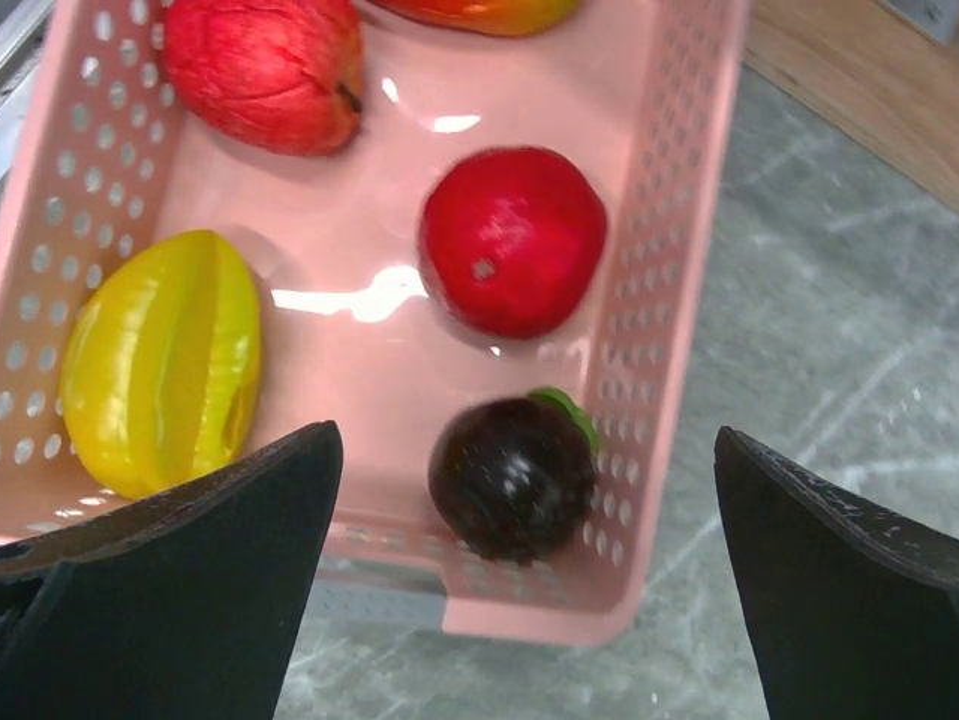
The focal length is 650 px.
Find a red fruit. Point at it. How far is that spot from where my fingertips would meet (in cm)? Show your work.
Where the fingertips would meet: pixel (526, 440), depth ~ 14.9 cm
Red fruit: pixel (261, 59), depth ~ 21.8 cm
Forward = object depth - fingertip depth = 21.8 - 14.9 = 6.9 cm
Right of the fingertips ~ -9.3 cm
Down from the fingertips ~ -12.1 cm
Total distance = sqrt(forward**2 + right**2 + down**2) = sqrt(6.9**2 + (-9.3)**2 + (-12.1)**2) = 16.7 cm
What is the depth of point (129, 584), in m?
0.075
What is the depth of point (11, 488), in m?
0.199
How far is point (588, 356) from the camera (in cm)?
29.8
